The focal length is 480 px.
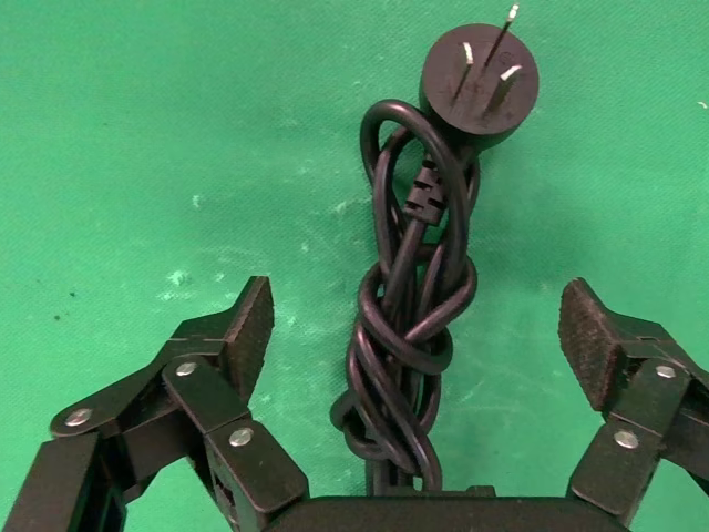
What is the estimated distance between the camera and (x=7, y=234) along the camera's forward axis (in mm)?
194

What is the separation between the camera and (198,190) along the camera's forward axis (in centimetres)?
18.9

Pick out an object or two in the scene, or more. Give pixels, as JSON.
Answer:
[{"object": "power cord", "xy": [410, 321]}]

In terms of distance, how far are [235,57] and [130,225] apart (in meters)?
0.076

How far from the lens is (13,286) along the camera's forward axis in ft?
0.648

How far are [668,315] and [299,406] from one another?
157 mm

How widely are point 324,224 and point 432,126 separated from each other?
0.200 ft

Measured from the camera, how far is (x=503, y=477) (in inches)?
7.91

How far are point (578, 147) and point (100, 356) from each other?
0.207 meters

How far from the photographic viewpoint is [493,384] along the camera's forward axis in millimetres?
195

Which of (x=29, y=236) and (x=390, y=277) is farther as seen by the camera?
(x=29, y=236)

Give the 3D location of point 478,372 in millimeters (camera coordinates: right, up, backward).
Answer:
(51, -44, -195)

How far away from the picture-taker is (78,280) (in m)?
0.196

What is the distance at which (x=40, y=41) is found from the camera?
0.184m

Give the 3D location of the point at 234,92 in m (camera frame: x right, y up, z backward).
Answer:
(-0.044, 0.064, -0.183)

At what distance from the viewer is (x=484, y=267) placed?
0.619ft
